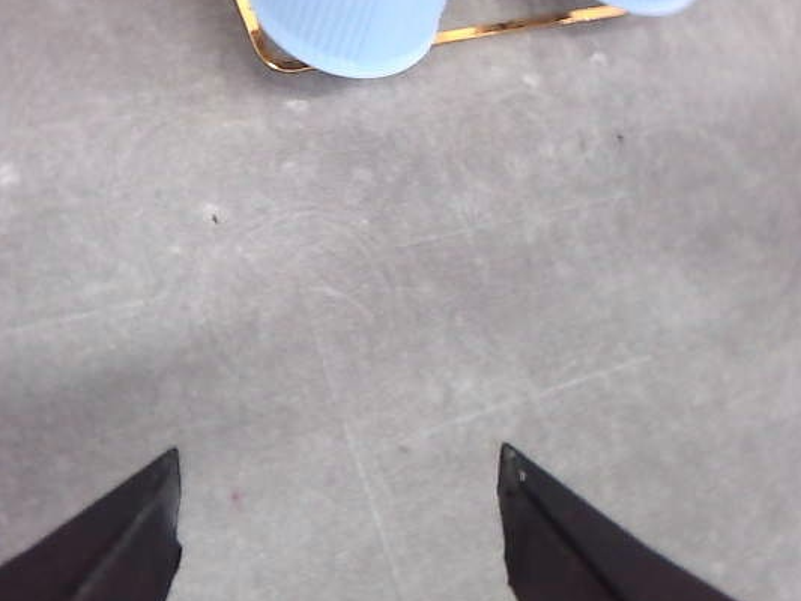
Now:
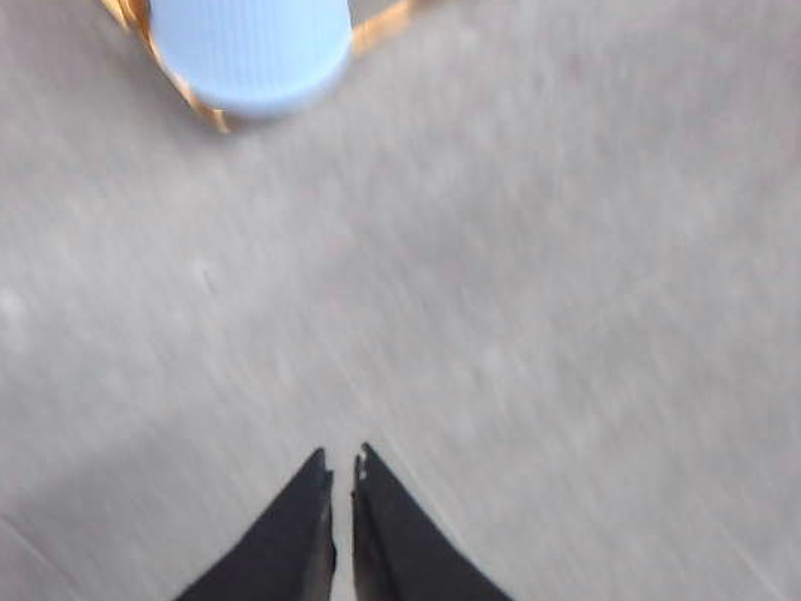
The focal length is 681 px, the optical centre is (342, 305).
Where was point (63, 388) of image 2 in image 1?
[38, 280]
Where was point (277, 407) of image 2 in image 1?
[247, 369]
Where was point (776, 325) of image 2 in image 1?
[727, 441]
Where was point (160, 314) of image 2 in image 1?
[158, 240]
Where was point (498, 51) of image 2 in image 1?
[553, 104]
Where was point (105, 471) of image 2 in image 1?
[56, 376]
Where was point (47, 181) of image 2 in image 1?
[84, 70]
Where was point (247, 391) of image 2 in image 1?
[222, 343]
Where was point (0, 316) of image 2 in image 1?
out of view
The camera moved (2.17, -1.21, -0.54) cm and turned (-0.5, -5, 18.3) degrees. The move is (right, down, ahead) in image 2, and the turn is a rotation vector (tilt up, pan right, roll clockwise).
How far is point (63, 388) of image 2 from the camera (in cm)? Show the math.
In image 1: (38, 280)
Lens distortion: small
Without the rotation = (38, 280) rotated by (0.5, 5, -18.3) degrees = (112, 359)
Shift in x = 112 - 63 = 49 px
Pixels from centre = 112 - 342 = -230 px
Depth = (focal length * move right - pixels from centre * move ahead) / shift = (681 * 2.17 - (-230) * (-0.54)) / 49 = (1477.77 - 124.2) / 49 = 1353.57 / 49 = 27.6 cm
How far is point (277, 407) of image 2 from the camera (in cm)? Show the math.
In image 1: (247, 369)
Lens distortion: small
Without the rotation = (247, 369) rotated by (0.5, 5, -18.3) degrees = (330, 380)
Shift in x = 330 - 277 = 53 px
Pixels from centre = 330 - 342 = -12 px
Depth = (focal length * move right - pixels from centre * move ahead) / shift = (681 * 2.17 - (-12) * (-0.54)) / 53 = (1477.77 - 6.48) / 53 = 1471.29 / 53 = 27.8 cm
